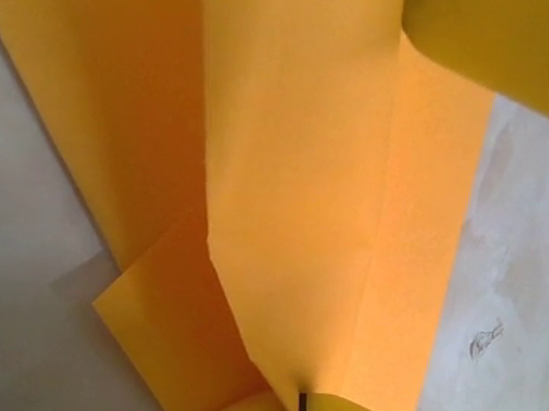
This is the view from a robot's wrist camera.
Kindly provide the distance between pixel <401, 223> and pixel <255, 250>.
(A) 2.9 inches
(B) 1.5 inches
B
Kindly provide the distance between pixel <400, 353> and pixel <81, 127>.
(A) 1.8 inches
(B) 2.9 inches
B
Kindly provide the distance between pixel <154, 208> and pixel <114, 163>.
0.3 inches
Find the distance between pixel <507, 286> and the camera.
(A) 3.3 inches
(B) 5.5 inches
B
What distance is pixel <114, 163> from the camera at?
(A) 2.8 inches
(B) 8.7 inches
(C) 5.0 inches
A
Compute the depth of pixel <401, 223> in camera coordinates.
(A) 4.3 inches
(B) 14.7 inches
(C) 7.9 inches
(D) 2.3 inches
A
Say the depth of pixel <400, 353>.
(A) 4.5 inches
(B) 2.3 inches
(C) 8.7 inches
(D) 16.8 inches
A
